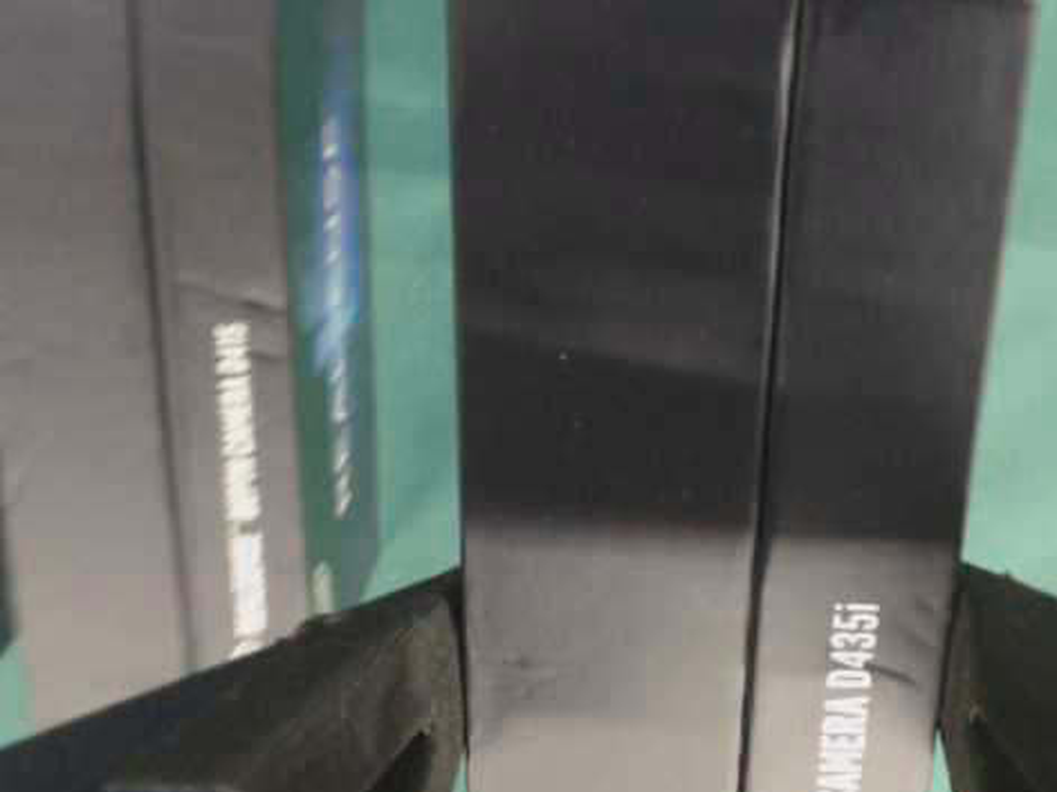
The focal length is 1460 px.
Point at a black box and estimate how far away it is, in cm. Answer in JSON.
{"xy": [910, 84], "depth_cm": 12.6}
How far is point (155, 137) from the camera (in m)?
0.243
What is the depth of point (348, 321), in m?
0.312
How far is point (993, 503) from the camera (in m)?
0.371
